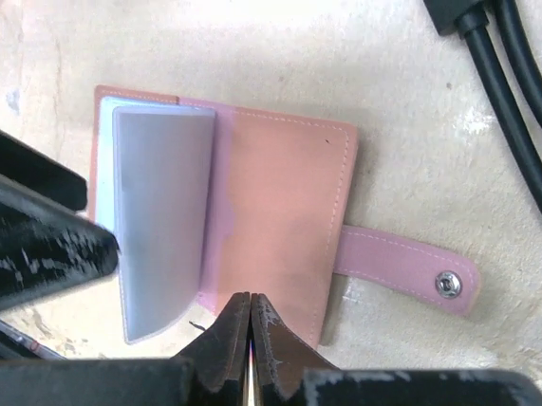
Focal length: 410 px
- Planning a pinch grasp on the mauve closing strap: how wide is it?
- Approximately 0.8 inches.
- Length of the mauve closing strap?
- Approximately 2.2 inches.
- Compute the depth of the mauve closing strap in camera coordinates.
- Approximately 6.7 inches.
